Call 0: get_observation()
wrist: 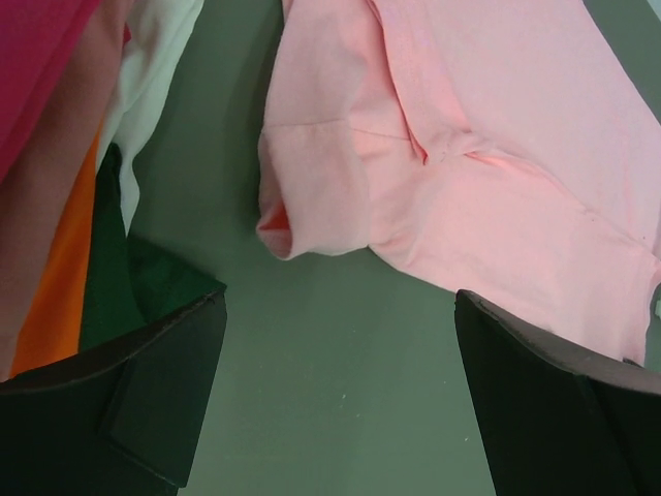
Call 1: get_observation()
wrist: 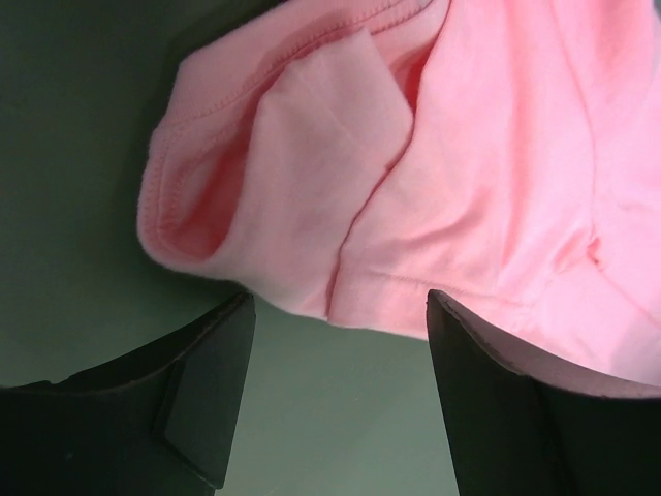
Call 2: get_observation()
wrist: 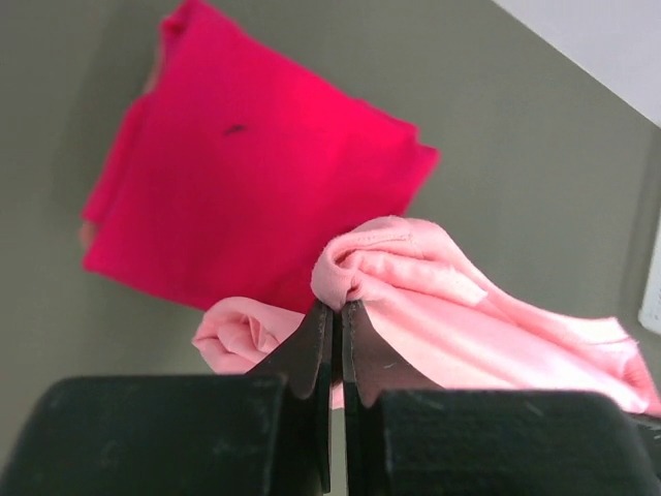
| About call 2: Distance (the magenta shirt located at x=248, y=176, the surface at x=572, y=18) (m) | 0.513 |
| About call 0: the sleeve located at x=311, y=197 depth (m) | 0.204 |
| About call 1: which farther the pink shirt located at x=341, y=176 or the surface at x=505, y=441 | pink shirt located at x=341, y=176 |
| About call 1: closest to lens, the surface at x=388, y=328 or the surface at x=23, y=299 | surface at x=23, y=299 |
